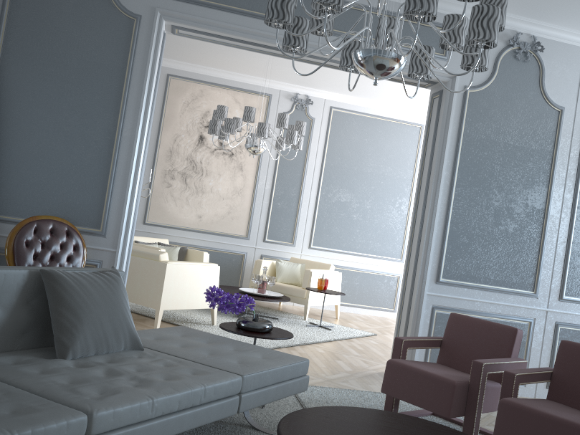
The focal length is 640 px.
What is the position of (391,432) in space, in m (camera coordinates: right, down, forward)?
(0.40, 0.85, 2.52)

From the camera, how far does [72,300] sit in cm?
246

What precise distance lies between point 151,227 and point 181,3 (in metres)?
3.98

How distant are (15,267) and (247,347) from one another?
117 cm

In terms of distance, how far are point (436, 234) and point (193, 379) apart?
261 centimetres

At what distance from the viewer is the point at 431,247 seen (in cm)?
450

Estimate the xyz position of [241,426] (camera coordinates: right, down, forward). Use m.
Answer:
(-0.23, 0.99, 3.05)

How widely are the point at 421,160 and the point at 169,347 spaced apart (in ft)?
8.78

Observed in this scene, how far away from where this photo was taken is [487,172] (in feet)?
15.0

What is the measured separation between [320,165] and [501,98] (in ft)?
12.1

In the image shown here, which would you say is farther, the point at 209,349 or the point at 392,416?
the point at 209,349

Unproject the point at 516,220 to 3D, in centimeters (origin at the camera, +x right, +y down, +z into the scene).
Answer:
(167, 2, 463)

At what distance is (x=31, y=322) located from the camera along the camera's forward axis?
8.17 feet

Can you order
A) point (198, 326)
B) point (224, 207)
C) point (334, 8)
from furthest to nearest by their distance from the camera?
point (224, 207) → point (198, 326) → point (334, 8)

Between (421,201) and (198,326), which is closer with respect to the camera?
(421,201)

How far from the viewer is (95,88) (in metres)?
4.08

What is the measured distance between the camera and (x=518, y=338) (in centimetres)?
343

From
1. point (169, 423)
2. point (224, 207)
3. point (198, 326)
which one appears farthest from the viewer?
point (224, 207)

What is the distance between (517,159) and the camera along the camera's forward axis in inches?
182

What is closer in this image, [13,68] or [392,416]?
[392,416]

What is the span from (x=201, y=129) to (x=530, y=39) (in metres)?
4.28

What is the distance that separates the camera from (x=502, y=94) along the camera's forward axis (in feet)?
15.1

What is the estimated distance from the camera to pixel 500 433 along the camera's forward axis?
2826 mm
